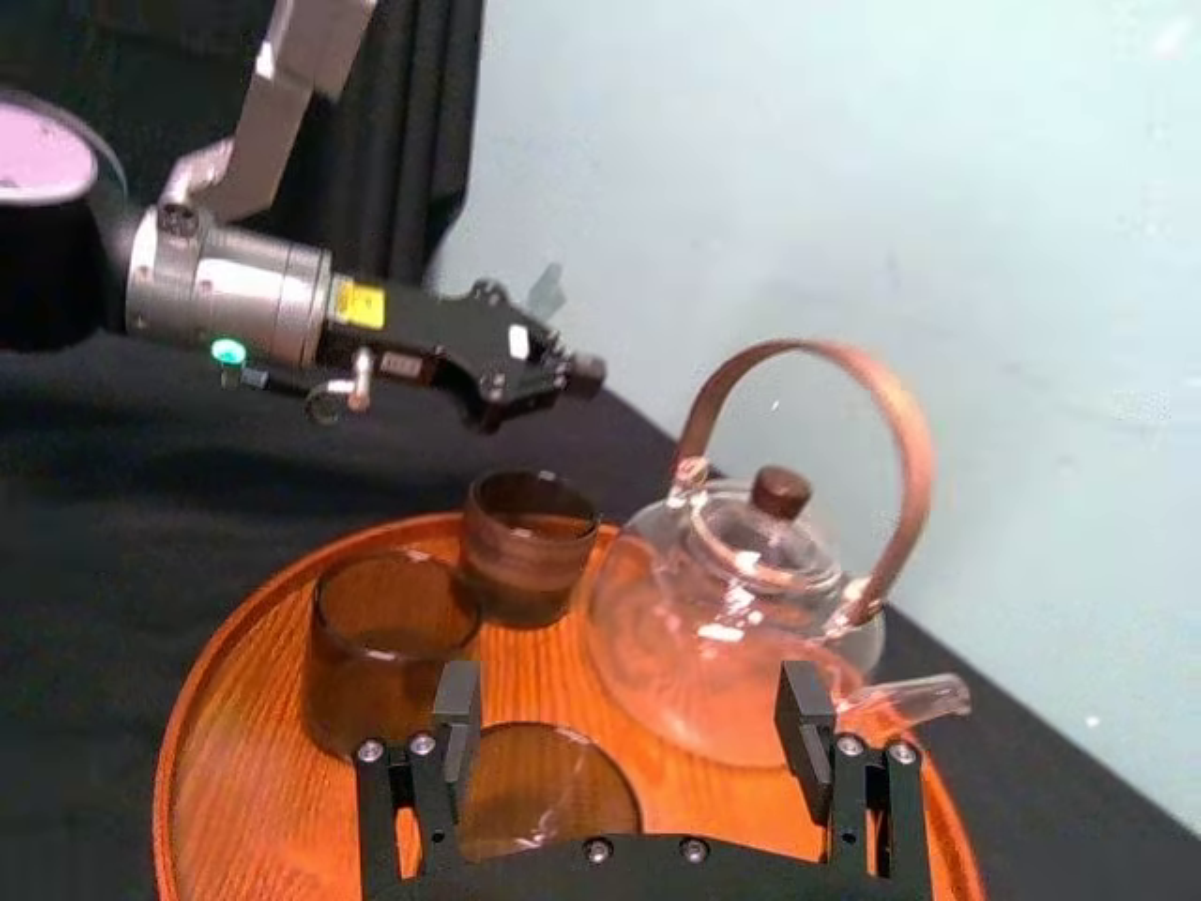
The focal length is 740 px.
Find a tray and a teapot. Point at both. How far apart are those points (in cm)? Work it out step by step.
Tray: pixel (252, 806), depth ≈ 26.4 cm
Teapot: pixel (719, 586), depth ≈ 33.2 cm
Gap across the image ≈ 19.1 cm
Depth gap = 33.2 − 26.4 = 6.8 cm
Straight-line distance = √(gap across the image² + depth gap²) = √(19.1² + 6.8²) = 20.3 cm
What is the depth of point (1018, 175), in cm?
45.6
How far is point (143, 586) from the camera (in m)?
0.352
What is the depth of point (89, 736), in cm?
27.6
